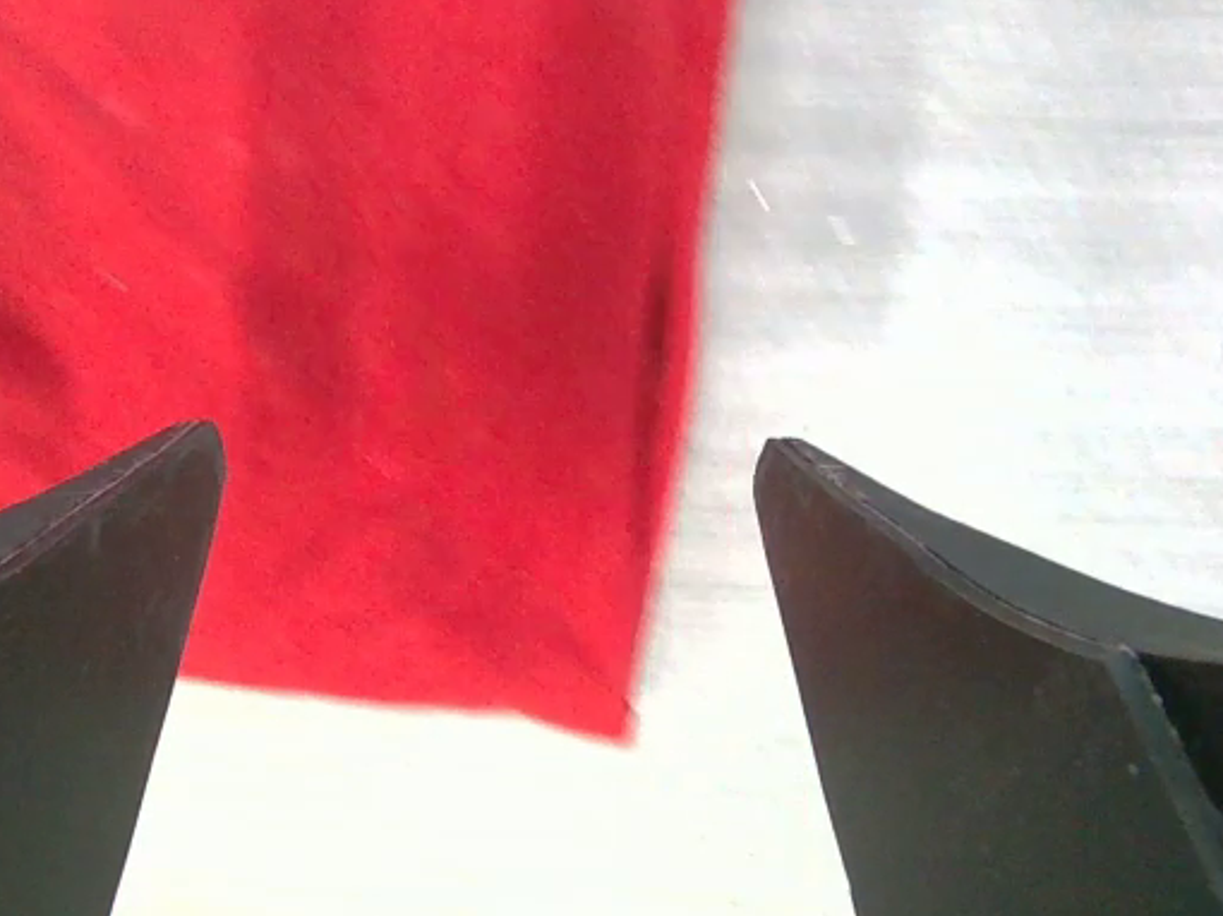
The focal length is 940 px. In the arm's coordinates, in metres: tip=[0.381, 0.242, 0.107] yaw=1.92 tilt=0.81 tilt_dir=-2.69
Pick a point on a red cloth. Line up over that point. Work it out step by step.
Red cloth: pixel (264, 104)
Spot straight below the gripper: (522, 403)
Offset right in the picture: about -0.059 m
Offset up in the picture: about 0.068 m
Picture right, in the arm's axes = (cos(yaw), sin(yaw)) = (cos(1.92), sin(1.92)) = (-0.342, 0.940)
Picture up, in the arm's axes = (-sin(yaw), cos(yaw)) = (-0.940, -0.342)
Move = offset right * picture right + offset up * picture up = -0.059 * (-0.342, 0.940) + 0.068 * (-0.940, -0.342) = (-0.044, -0.079) m
Goal = tip + move = (0.381, 0.242) + (-0.044, -0.079) = (0.337, 0.163) m
Length of the move = sqrt((-0.044)^2 + (-0.079)^2) = 0.090 m
Lined up to begin with (within 0.02 m)? 0.090 >= 0.02, so no
